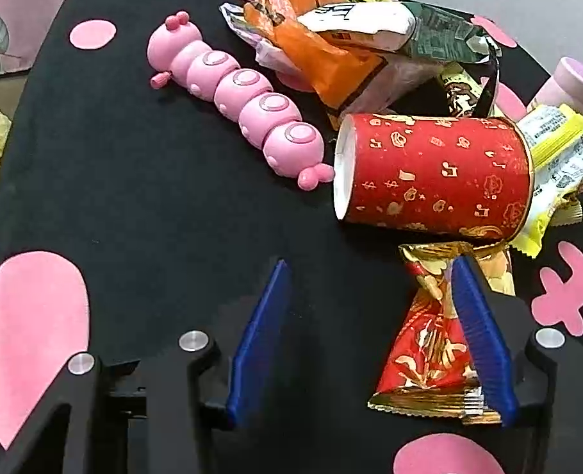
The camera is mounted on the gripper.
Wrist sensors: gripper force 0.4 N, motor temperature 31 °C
So how far away from us is pixel (416, 426) in this picture? Answer in a sentence.
It's about 5.6 inches away.

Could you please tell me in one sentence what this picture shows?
A gripper with blue fingertips is held over a black surface with pink shapes, where a red cup, a pink segmented toy and several wrappers are lying.

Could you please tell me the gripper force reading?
The gripper force reading is 0.4 N.

How far does the pink caterpillar toy at pixel (238, 101) lie from the point of view of this shot? Answer in a sentence.
That's 8.0 inches.

Which lies at the greater depth: the red-and-gold snack wrapper at pixel (430, 338) or the black desk at pixel (148, 210)? Answer in a sentence.
That would be the black desk.

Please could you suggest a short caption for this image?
Gripper above wrappers, cup and pink toy

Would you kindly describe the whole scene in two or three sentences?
A black surface decorated with pink shapes holds a red cup with gold patterns lying on its side, a pink segmented toy and a red and gold packet. More colourful wrappers are gathered towards the top and right. Two blue-tipped gripper fingers reach in from the bottom, one of them over the red and gold packet.

